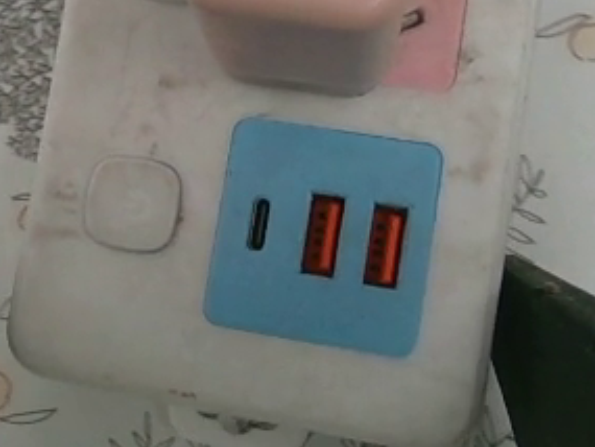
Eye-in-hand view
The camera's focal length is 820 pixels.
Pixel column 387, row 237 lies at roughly 0.120 m from the camera.
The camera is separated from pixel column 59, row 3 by 0.164 m.
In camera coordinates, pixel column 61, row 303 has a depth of 0.124 m.
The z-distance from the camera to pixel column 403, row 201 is 0.120 m.
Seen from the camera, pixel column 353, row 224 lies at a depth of 0.120 m.
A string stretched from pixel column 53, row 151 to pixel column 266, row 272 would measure 0.038 m.
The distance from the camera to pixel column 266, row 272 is 0.121 m.
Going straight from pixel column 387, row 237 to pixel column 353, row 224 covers 0.005 m.
